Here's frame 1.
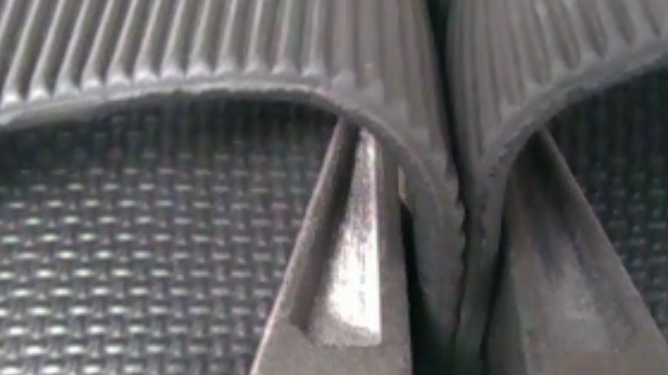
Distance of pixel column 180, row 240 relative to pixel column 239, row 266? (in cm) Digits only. 1.0
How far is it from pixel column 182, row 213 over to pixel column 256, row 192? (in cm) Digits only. 1.1
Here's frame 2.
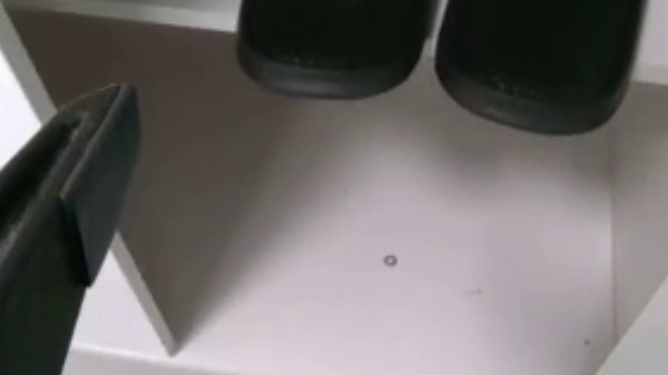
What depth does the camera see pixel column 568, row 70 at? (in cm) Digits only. 26.4
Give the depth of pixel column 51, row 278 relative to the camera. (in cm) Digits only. 9.6
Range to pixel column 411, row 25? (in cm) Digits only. 27.6
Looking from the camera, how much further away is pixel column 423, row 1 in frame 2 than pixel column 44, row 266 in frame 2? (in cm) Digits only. 18.8
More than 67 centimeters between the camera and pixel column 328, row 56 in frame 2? No.
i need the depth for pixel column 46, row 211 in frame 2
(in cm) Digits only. 9.5
